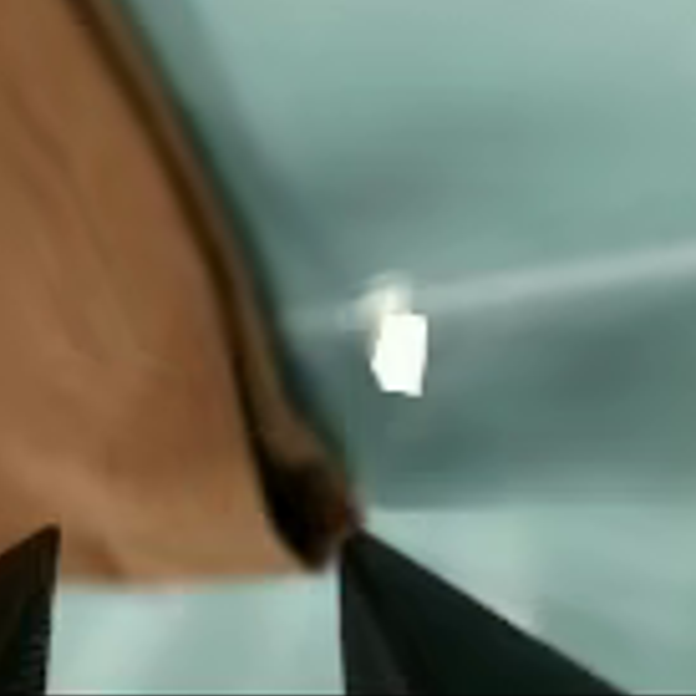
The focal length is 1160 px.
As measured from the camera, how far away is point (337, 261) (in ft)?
0.51

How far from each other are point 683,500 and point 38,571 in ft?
0.30

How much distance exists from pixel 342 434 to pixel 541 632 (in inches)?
1.80

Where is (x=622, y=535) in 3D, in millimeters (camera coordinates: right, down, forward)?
(38, 26, 170)

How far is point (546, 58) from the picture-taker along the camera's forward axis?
4.98 inches

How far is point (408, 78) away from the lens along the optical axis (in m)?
0.13

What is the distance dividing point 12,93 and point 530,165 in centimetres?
6.7

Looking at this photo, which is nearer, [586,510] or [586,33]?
[586,33]

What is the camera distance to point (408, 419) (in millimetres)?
171

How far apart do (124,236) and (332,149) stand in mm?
34

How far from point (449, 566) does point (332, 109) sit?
81mm

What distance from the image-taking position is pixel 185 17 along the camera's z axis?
0.457 ft

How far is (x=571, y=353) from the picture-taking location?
152 mm

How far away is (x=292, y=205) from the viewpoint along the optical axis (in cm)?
15.3

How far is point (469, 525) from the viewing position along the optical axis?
0.18 meters

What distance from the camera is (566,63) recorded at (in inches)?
4.97

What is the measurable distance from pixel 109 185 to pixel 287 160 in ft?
0.08

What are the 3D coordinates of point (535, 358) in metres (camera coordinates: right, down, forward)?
(0.024, 0.001, 0.155)

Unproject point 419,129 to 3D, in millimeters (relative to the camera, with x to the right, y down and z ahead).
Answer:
(8, -26, 138)
